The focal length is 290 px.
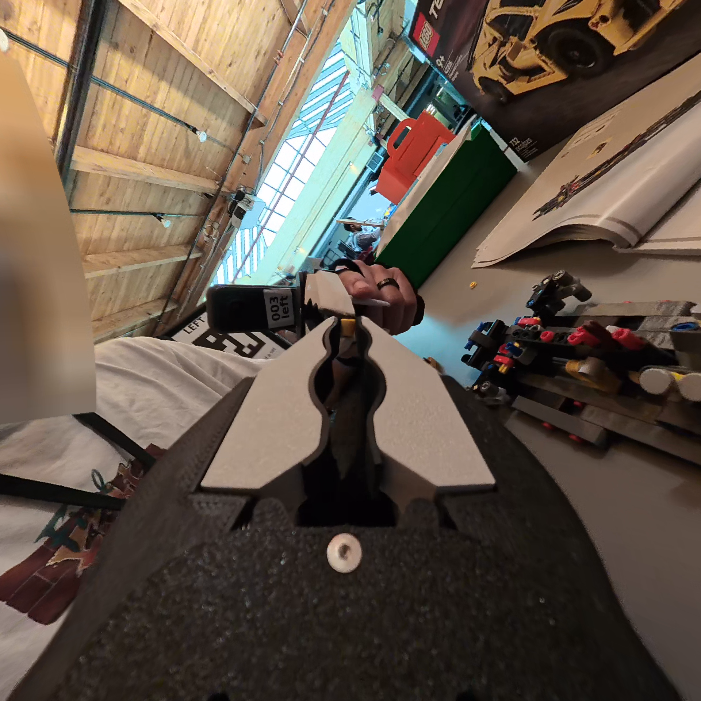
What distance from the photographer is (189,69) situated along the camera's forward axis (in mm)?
3208

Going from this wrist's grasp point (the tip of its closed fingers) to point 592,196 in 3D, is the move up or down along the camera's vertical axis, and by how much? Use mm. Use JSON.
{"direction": "up", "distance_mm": 94}

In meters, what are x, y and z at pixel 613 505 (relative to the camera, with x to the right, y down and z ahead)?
(0.100, 0.059, 0.112)

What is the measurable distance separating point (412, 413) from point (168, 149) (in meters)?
4.900

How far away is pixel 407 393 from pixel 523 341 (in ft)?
0.361

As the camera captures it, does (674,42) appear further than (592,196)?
Yes

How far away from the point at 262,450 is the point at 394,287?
21.3 centimetres

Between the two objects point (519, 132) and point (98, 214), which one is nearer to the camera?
point (519, 132)

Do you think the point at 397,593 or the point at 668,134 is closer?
the point at 397,593

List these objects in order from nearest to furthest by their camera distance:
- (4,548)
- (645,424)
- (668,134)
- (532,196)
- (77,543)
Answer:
1. (645,424)
2. (668,134)
3. (4,548)
4. (77,543)
5. (532,196)

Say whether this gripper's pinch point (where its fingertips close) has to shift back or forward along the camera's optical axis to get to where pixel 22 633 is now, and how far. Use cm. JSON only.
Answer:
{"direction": "forward", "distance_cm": 3.9}

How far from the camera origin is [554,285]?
18.4 cm

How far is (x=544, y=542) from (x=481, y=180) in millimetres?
579

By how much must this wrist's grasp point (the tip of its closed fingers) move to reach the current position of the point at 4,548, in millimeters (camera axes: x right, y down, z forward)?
(-252, 160, 63)

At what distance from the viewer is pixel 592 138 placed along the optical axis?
32.3 cm

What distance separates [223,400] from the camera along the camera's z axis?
8.6cm

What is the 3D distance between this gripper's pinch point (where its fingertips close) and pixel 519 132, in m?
0.487

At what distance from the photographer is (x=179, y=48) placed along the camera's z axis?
2.651 meters

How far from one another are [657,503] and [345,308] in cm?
14.7

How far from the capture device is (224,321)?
0.875ft

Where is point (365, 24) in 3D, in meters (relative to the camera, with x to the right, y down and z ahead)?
(0.244, -5.248, 4.732)

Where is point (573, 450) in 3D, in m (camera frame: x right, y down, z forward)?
(0.104, 0.047, 0.137)

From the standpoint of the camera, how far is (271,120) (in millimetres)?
4521

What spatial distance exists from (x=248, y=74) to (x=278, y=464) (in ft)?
18.248

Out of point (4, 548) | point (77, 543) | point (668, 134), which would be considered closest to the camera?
point (668, 134)

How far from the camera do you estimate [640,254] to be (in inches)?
6.86

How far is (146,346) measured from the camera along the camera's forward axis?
41.5cm
